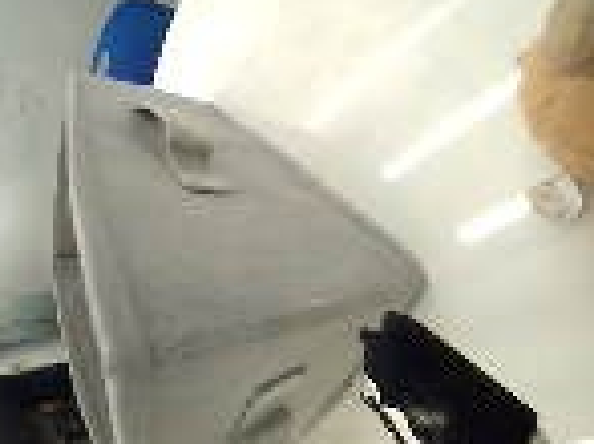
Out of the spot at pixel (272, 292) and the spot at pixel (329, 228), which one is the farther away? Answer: the spot at pixel (329, 228)
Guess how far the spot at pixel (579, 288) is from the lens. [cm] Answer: ~10.3 centimetres
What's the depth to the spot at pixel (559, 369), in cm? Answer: ~10.4 centimetres
